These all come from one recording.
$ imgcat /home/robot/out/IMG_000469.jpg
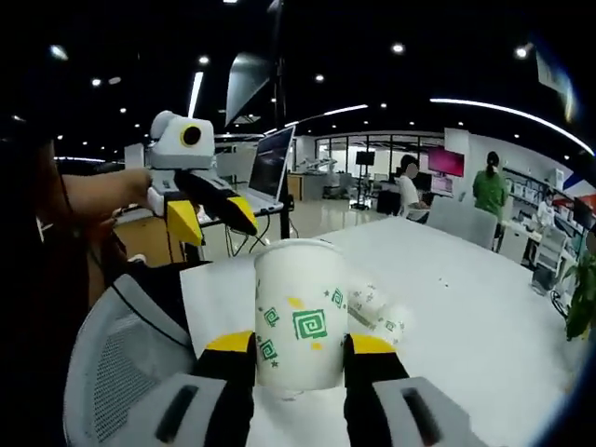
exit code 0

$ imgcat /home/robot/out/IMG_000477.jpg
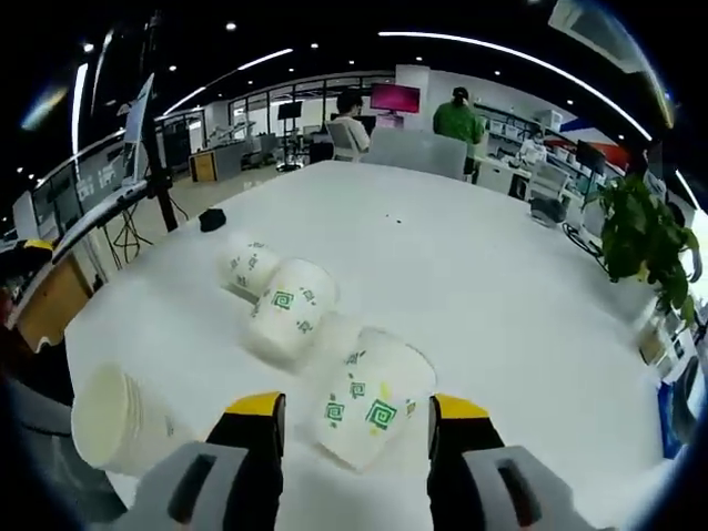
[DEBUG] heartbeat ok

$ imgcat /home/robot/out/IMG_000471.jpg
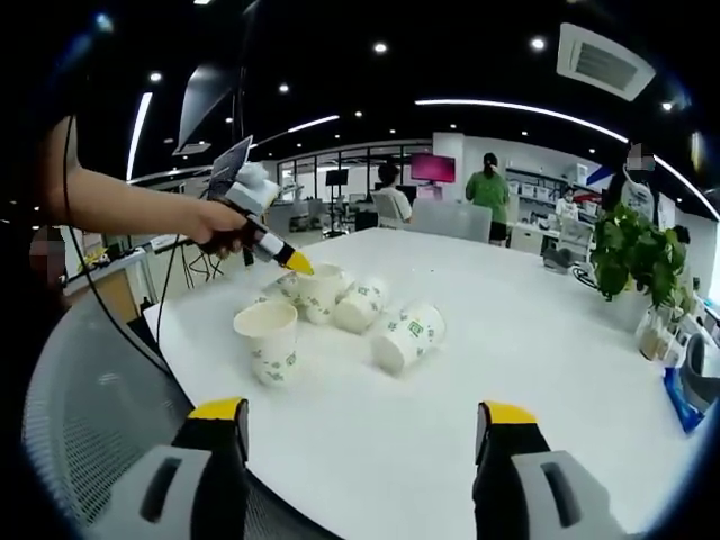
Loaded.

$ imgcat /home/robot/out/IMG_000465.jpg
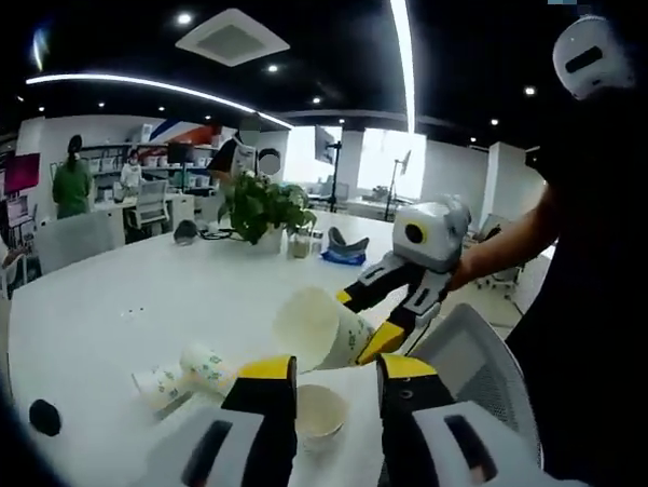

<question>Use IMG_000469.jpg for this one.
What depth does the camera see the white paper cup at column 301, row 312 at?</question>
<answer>9.3 cm</answer>
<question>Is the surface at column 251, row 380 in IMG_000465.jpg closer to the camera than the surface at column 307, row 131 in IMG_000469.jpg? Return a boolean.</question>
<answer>true</answer>
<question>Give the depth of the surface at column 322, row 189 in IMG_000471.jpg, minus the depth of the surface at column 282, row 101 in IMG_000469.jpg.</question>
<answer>464.6 cm</answer>
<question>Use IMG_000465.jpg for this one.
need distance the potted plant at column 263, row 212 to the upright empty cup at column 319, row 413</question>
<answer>69.4 cm</answer>
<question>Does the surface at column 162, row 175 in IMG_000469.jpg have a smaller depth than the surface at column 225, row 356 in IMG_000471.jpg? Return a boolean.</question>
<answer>true</answer>
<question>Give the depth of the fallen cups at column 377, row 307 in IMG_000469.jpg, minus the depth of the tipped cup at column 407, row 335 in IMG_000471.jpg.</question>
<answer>5.2 cm</answer>
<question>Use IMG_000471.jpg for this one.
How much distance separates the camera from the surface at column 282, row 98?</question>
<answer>283.8 cm</answer>
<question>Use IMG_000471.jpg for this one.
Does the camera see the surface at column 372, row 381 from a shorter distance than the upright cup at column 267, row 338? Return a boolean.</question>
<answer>false</answer>
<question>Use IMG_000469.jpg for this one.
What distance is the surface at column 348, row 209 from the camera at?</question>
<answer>450.0 cm</answer>
